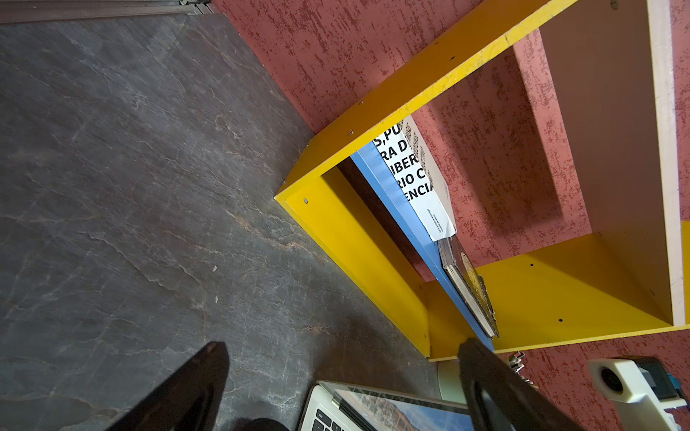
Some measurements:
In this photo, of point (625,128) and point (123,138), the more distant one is point (625,128).
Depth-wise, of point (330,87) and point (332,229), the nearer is point (332,229).
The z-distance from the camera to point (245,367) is 24 cm.
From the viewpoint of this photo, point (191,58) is 33 cm away.
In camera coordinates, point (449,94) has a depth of 47 cm.
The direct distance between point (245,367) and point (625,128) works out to 47 cm.
